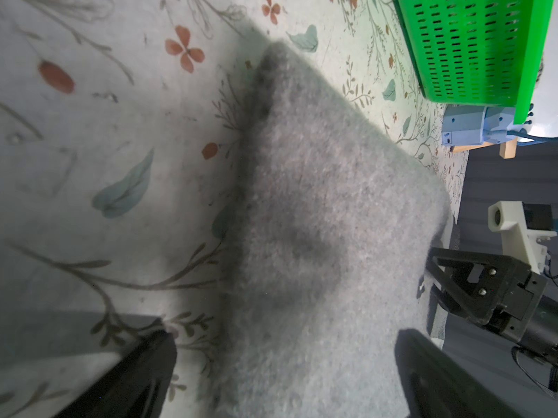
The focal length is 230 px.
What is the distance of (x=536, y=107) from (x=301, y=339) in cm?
53.7

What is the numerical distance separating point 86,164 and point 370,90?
202 millimetres

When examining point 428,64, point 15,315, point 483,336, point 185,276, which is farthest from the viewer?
point 483,336

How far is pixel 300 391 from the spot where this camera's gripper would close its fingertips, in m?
0.036

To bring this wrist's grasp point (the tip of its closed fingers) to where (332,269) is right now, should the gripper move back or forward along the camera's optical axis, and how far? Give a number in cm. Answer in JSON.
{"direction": "forward", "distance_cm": 2.3}

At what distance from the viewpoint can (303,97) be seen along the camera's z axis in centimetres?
8.9

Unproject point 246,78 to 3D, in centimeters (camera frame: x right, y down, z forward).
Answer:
(-1.5, -5.7, 11.0)

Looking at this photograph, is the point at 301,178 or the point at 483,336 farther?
the point at 483,336

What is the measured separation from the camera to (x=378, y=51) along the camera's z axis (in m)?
0.199

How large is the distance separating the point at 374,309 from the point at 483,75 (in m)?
0.239

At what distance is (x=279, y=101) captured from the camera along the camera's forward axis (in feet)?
0.275

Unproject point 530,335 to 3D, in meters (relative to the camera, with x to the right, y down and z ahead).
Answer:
(0.243, 0.114, 0.223)

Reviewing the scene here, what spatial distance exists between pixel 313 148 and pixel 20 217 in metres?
0.094

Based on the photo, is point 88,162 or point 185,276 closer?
point 88,162

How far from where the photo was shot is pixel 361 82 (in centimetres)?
18.5

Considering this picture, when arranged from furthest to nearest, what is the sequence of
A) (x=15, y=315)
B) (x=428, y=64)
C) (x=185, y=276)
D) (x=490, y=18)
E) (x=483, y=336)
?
1. (x=483, y=336)
2. (x=428, y=64)
3. (x=490, y=18)
4. (x=185, y=276)
5. (x=15, y=315)

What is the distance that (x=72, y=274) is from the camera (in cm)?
7.4

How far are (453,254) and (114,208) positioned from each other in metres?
0.312

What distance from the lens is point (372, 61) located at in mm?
194

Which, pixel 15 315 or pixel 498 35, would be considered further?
pixel 498 35

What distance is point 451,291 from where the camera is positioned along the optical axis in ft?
0.804

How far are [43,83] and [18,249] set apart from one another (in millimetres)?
43

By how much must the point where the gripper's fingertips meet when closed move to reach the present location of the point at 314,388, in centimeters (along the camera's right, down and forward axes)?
(1.7, 3.6, 2.4)

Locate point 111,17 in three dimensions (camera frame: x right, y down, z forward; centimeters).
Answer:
(-5.2, -5.6, 7.3)

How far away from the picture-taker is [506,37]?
18.4 centimetres

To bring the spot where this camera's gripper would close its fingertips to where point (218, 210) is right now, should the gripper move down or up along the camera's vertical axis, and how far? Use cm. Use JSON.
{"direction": "up", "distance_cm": 4.9}

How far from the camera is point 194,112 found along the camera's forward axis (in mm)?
95
